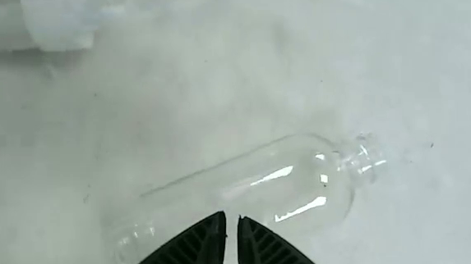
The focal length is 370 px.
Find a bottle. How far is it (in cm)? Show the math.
Position in the image: (296, 183)
Opposite edges: (107, 227), (384, 163)
Apparent size = √((384 - 107)² + (227 - 163)²) = 284 px
Physical size ≈ 14.3 cm
Distance = focal length × physical size / apparent size = 370 × 14.3 / 284 = 18.6 cm
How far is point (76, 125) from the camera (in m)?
0.170
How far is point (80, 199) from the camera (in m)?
0.176
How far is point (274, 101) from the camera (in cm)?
18.5
